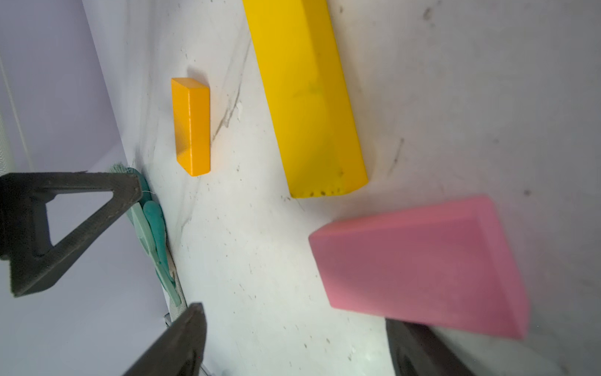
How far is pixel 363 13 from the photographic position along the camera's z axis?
0.259ft

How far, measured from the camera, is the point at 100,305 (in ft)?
1.525

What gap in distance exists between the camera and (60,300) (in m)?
0.427

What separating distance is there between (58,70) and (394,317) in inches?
24.19

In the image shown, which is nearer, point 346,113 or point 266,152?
point 346,113

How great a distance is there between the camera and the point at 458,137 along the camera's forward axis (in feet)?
0.232

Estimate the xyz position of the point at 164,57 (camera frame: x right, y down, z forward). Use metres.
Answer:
(-0.118, -0.105, 0.206)

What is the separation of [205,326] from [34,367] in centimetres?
55.2

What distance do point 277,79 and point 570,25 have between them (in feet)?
0.261

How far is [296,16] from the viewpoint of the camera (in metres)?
0.081

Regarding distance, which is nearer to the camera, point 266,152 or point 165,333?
point 165,333

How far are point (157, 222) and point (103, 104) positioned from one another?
0.293 meters

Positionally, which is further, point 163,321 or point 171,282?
point 163,321

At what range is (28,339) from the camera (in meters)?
0.404

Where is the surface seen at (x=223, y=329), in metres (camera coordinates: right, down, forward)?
(-0.079, 0.135, 0.262)

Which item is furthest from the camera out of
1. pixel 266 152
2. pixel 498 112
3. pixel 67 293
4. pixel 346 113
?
pixel 67 293

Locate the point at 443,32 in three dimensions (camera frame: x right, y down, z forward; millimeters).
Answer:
(38, -39, 66)

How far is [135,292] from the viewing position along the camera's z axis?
0.500 meters

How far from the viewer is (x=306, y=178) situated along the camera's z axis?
0.097m

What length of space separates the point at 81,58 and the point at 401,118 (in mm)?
602

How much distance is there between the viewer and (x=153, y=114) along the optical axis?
0.265 metres

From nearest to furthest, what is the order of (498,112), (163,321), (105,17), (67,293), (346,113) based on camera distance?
(498,112), (346,113), (105,17), (67,293), (163,321)

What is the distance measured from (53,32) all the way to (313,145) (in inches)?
23.67
